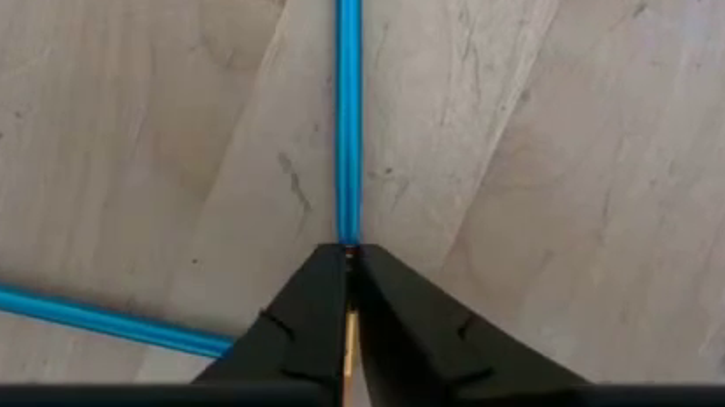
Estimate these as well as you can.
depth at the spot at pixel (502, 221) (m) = 0.108
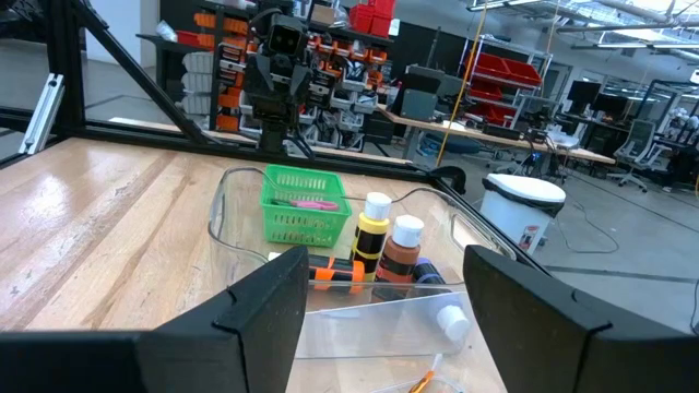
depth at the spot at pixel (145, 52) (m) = 4.416
